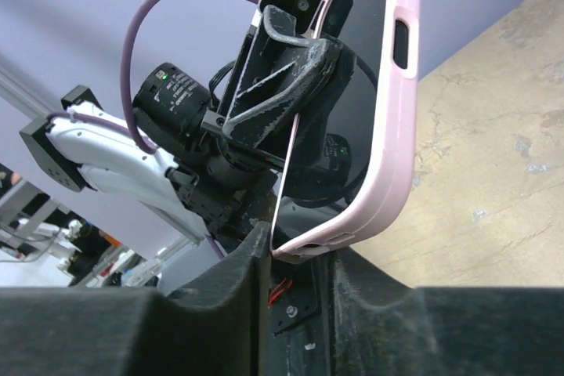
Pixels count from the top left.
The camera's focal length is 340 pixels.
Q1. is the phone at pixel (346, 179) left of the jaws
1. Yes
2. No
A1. 2

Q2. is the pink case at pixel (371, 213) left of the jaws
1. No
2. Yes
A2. 1

